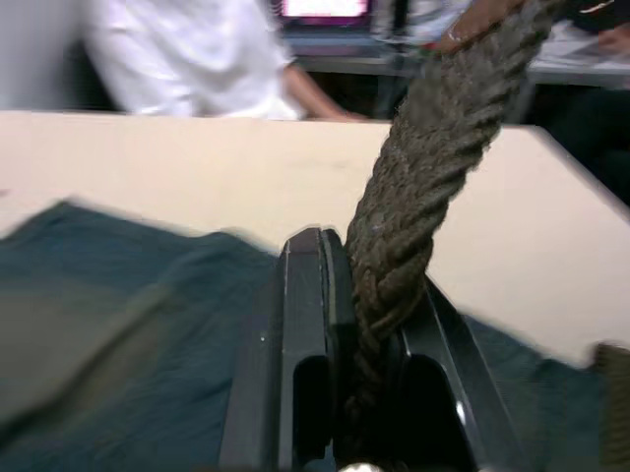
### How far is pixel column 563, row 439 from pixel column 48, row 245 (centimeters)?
37.2

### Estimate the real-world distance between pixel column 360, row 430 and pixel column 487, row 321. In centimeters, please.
22.4

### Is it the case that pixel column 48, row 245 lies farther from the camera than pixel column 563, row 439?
yep

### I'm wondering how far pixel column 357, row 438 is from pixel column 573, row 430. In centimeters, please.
16.9

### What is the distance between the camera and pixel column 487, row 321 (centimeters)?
25.8

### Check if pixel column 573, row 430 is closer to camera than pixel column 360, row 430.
nope

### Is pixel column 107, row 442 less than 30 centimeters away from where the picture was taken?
yep

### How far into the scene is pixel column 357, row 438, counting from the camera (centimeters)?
6.5

